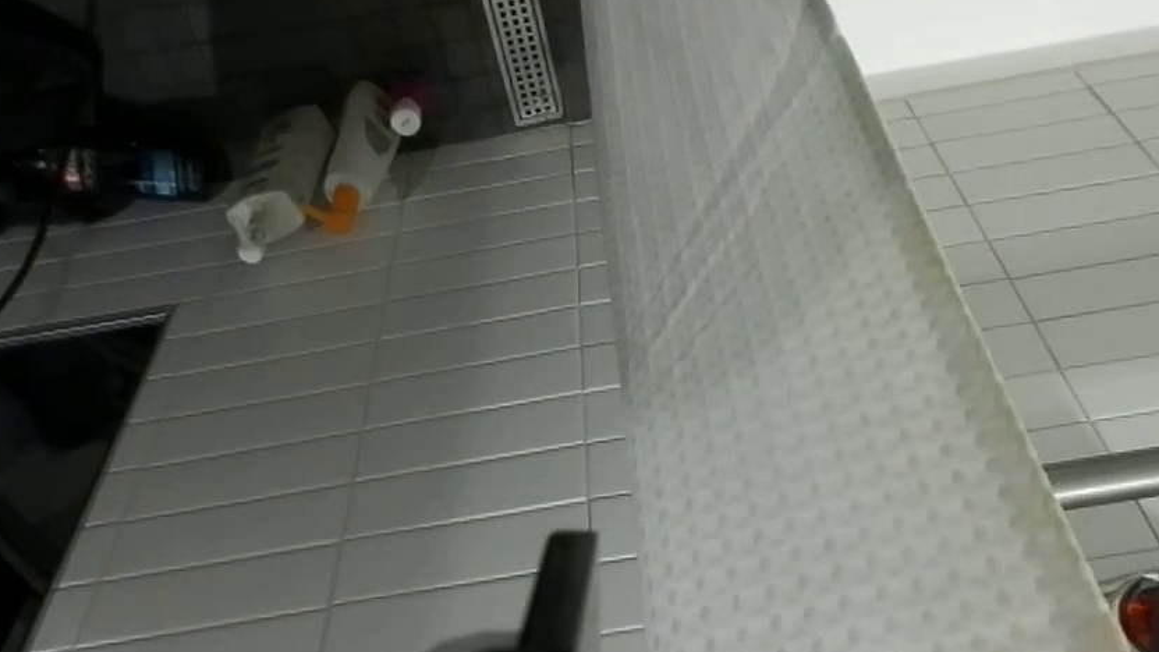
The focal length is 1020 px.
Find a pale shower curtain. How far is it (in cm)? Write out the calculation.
Position in the image: (860, 517)
Edge pixels: (638, 509), (984, 347)
Apparent size = √((984 − 638)² + (509 − 347)²) = 382 px
Real size ≈ 11.1 cm
Distance = focal length × real size / apparent size = 1020 × 11.1 / 382 = 29.6 cm
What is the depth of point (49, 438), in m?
1.678
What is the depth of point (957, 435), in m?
0.278
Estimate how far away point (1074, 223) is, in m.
1.156
